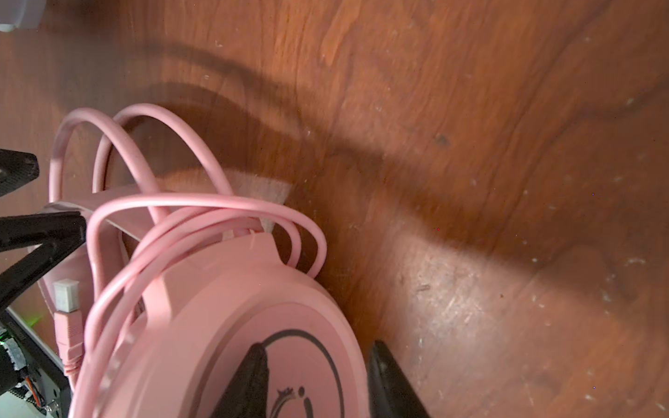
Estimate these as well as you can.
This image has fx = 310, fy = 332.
> If I'm looking through this camera, how far away is the surface at <308, 42>? Tell me briefly.
Its depth is about 4.7 inches.
> Report the point-to-point distance between the surface at <308, 42> and the surface at <573, 376>. Tell me briefly.
Best guess: 5.8 inches.
> Could you estimate how far the surface at <228, 341> is from the camera? Tell me briefly.
It's about 3.8 inches away.
> The surface at <512, 320> or the surface at <436, 408>, farther from camera? Tell me briefly.
The surface at <436, 408>.
> How far do you reckon the surface at <134, 31> is from the surface at <512, 320>? Tell me briefly.
approx 8.5 inches
> Say which is more distant from the camera: the surface at <134, 31> or the surface at <266, 8>. Tell me briefly.
The more distant is the surface at <134, 31>.
